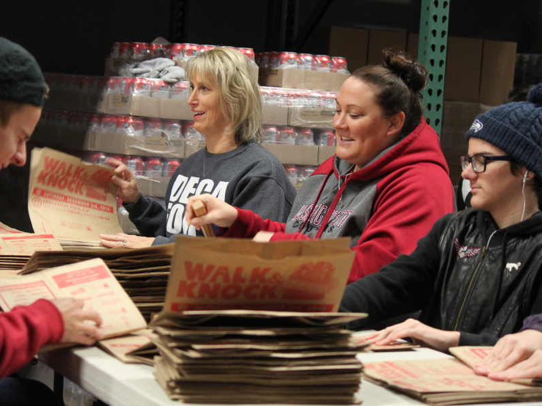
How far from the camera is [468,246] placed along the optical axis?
186 cm

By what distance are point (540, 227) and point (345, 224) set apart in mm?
670

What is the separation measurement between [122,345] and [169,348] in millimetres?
280

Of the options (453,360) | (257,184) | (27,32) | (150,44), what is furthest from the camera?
(27,32)

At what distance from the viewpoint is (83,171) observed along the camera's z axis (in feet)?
7.70

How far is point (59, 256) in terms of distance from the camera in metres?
1.61

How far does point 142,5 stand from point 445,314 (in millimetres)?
4883

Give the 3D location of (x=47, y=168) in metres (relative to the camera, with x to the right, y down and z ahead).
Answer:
(-0.76, -0.12, 2.23)

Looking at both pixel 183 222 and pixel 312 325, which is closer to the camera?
pixel 312 325

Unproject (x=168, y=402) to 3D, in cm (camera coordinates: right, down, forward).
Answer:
(-17, 33, 108)

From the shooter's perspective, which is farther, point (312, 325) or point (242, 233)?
point (242, 233)

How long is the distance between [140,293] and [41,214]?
0.87 metres

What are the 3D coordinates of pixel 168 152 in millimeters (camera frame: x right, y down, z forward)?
(-565, -278, 3608)

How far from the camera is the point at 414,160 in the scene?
2.24m

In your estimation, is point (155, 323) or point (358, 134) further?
point (358, 134)

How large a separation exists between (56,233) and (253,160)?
0.84 meters

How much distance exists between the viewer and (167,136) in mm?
3598

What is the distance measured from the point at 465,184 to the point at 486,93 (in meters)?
1.26

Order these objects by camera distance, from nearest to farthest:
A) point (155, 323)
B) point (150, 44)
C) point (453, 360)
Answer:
point (155, 323) → point (453, 360) → point (150, 44)

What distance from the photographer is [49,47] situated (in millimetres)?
5758

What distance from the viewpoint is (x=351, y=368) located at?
1.15 metres

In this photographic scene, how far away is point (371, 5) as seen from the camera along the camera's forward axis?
6.31 meters

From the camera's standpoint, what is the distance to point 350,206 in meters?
2.27
